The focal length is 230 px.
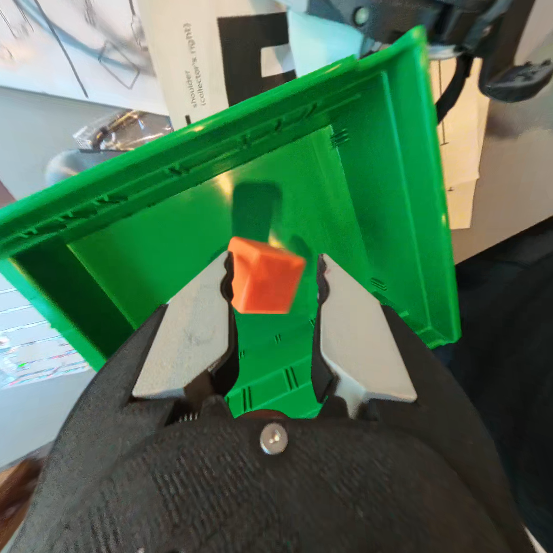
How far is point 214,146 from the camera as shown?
13.9 cm

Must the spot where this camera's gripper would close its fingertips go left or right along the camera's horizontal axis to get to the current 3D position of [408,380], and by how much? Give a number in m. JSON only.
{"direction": "right", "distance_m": 0.037}

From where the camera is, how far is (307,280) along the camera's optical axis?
0.257m

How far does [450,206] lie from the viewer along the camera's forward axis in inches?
10.21

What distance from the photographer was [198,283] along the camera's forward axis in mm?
104

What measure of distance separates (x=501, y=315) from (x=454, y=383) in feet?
0.966

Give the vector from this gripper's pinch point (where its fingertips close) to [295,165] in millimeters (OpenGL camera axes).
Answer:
(18, 89, -65)

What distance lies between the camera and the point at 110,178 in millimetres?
121

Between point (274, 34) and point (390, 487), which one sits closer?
point (390, 487)

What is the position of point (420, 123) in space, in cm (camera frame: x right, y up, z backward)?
(8.1, 8.6, -13.0)

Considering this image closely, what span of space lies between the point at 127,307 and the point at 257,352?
0.145m

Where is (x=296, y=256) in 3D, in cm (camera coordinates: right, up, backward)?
(1.3, 1.3, -15.7)

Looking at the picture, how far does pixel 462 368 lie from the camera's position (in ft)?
0.918

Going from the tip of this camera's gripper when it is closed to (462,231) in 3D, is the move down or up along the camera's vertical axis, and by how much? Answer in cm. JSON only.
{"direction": "up", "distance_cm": 3.8}

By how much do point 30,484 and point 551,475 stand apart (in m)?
1.807

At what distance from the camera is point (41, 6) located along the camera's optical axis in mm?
163

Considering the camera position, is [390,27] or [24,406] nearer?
[390,27]

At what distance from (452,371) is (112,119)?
448 millimetres

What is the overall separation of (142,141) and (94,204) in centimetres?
9.8

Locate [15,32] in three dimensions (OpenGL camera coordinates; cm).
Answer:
(-18.8, 17.6, -16.8)

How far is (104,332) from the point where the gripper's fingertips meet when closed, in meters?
0.177

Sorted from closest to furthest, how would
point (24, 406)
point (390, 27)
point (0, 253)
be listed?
point (390, 27)
point (0, 253)
point (24, 406)

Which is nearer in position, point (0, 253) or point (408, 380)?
point (408, 380)

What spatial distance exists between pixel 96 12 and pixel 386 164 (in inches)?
9.30

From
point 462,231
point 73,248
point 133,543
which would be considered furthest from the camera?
point 462,231

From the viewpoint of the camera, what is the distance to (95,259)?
0.712ft

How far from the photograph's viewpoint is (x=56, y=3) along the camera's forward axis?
0.163 m
